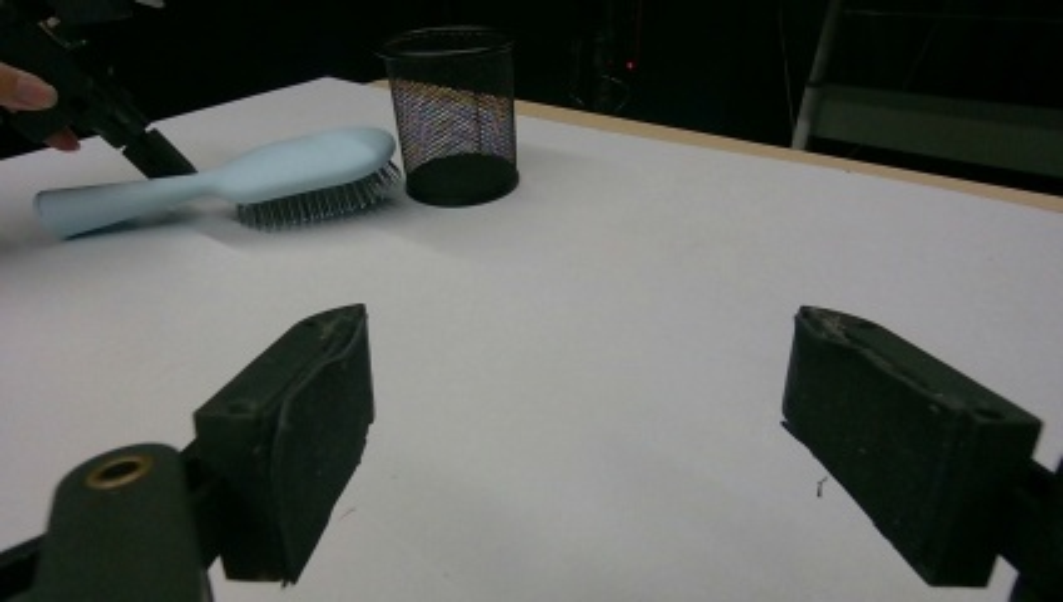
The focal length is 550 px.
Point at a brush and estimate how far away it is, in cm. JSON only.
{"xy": [312, 179], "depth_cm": 32.5}
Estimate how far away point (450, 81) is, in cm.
32.2
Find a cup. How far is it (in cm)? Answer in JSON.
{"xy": [447, 63], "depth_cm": 31.5}
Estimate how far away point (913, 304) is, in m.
0.27
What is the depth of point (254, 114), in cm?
55.6
